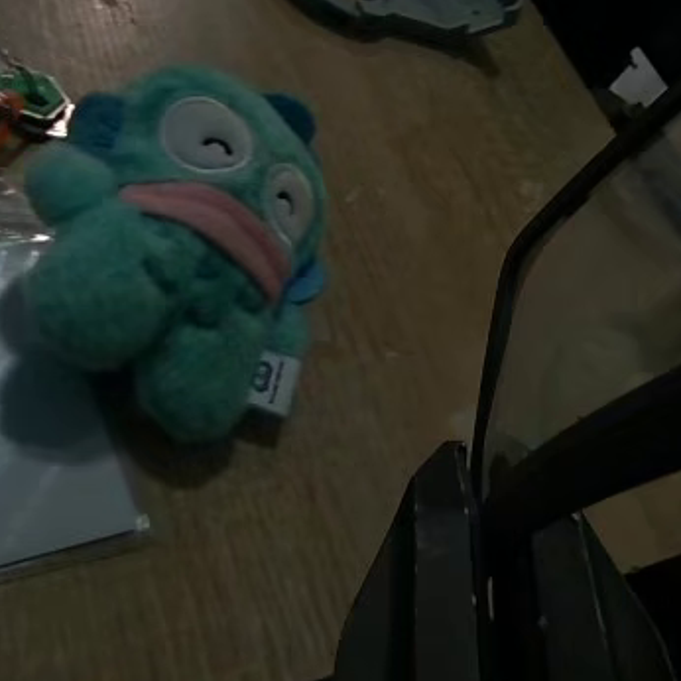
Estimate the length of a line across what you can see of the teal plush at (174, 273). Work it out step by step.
Physical span: about 9.7 cm
Edge pixels: (171, 437), (178, 67)
Apparent span = sqrt((178 - 171)^2 + (437 - 67)^2) = 370 px
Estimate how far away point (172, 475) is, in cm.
20.1
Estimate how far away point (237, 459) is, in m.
0.214
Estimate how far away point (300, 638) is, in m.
0.199
